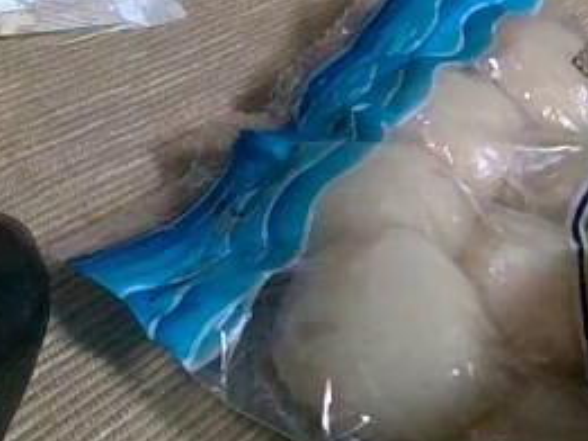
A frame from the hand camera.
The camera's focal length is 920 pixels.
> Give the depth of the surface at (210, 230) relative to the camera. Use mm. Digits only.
118
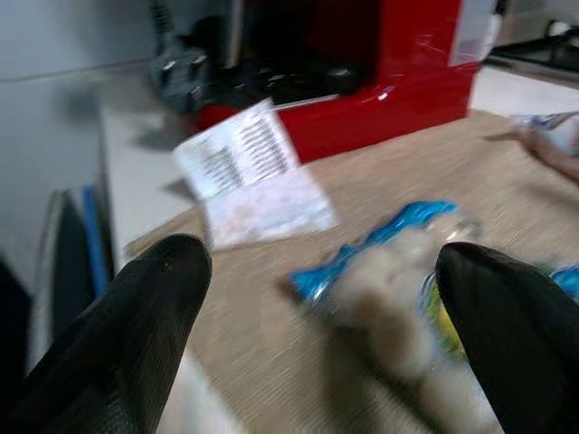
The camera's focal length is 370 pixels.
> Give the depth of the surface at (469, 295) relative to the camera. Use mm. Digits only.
86
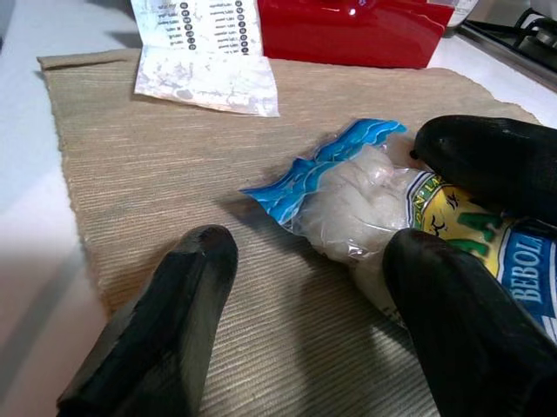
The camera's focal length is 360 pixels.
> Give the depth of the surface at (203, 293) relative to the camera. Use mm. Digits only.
74
